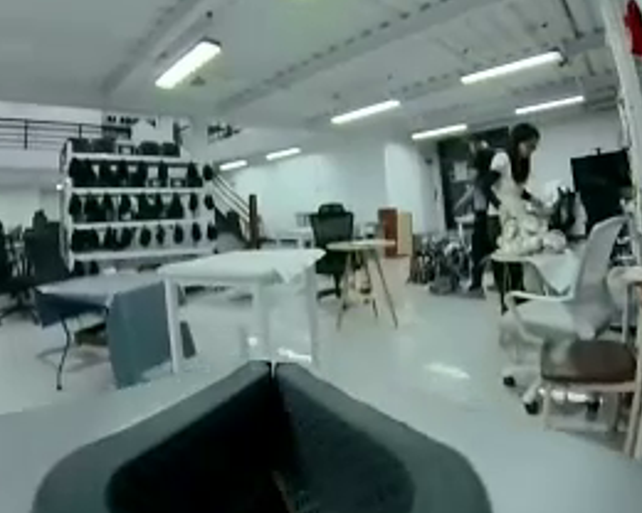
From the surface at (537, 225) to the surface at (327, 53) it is 2.963 meters.
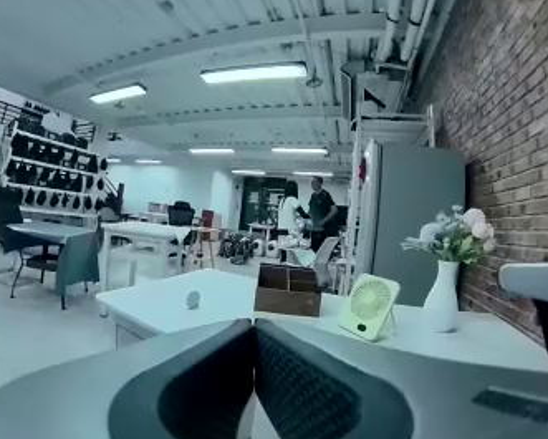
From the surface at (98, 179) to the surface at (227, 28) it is 3.922 meters.
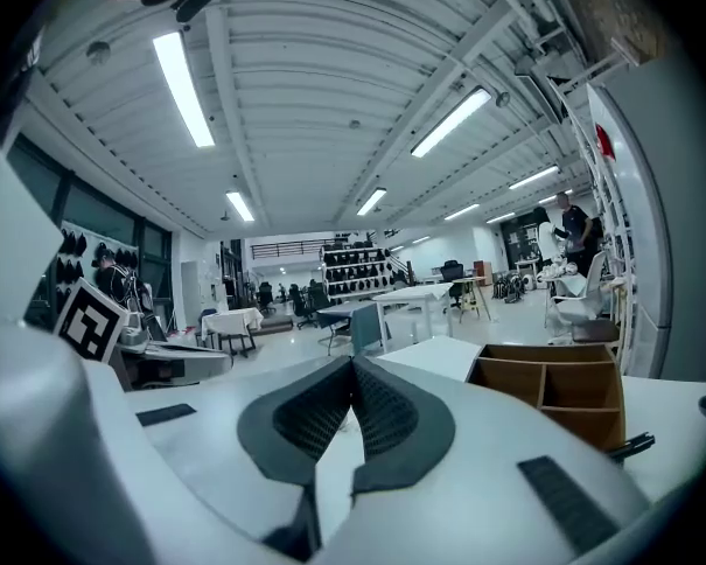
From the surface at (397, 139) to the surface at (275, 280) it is 4.349 meters.
